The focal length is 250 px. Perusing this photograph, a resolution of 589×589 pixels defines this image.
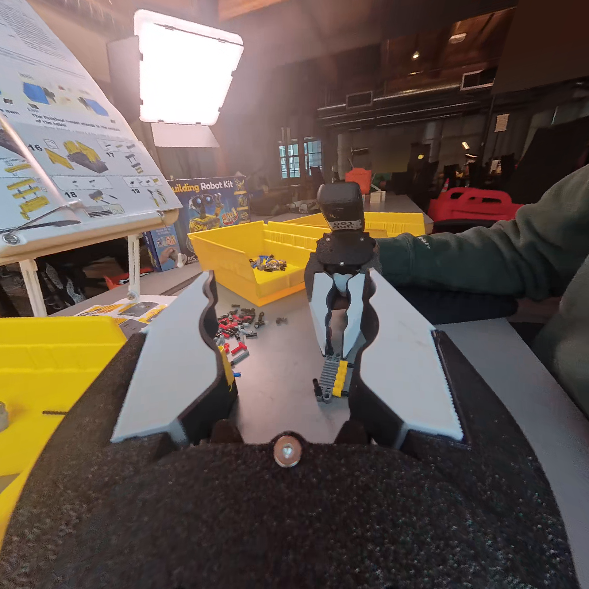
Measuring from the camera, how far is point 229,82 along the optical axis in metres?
0.619

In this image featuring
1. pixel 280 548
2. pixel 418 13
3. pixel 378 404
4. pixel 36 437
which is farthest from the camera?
pixel 418 13

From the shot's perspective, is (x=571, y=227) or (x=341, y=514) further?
(x=571, y=227)

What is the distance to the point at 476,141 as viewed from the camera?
4860 mm

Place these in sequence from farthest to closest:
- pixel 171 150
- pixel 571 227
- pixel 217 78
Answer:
pixel 171 150 > pixel 217 78 > pixel 571 227

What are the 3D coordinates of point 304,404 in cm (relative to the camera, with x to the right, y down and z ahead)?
(1.0, 10.7, 24.0)

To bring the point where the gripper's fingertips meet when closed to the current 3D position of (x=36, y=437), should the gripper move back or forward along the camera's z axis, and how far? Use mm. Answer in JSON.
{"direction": "forward", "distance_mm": 72}

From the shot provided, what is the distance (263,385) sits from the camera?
0.266m

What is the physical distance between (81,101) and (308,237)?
435 mm

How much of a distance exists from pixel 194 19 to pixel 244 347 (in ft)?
15.564

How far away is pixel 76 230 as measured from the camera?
29.1 cm

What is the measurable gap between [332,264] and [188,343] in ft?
0.806

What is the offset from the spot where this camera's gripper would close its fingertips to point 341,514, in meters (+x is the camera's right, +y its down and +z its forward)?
(0.008, 0.053, -0.109)

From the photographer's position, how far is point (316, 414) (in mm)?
228

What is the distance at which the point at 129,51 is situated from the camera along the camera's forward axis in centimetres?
46.1

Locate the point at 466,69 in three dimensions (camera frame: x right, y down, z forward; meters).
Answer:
(3.471, -4.556, 4.997)

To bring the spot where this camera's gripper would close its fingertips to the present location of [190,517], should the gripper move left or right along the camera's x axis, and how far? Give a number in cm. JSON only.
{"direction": "left", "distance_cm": 1.8}

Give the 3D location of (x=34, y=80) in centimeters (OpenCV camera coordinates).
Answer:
(-34.6, -28.5, 32.9)

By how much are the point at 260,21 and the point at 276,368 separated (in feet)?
16.615

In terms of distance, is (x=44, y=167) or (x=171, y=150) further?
(x=171, y=150)

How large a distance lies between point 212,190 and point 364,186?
2.782 m

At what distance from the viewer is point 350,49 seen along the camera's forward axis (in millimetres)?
3495

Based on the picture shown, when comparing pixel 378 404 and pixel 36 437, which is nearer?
pixel 378 404

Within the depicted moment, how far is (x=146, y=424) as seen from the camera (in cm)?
6.1

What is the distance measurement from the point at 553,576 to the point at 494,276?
38.7 centimetres

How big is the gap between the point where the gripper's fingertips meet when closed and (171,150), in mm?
745

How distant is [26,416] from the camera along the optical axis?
0.809 feet
